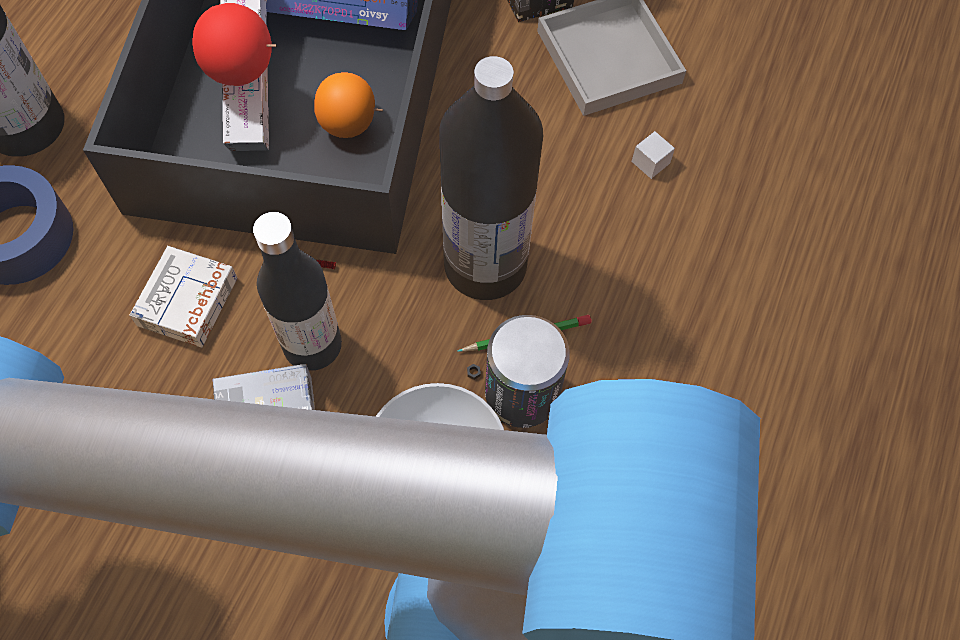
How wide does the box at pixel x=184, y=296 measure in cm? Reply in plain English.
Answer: 8.0 centimetres, roughly.
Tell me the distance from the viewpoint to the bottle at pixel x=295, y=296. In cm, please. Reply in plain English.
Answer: About 85.2 centimetres.
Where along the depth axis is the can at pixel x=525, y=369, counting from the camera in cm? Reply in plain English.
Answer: It's roughly 87.3 centimetres from the lens.
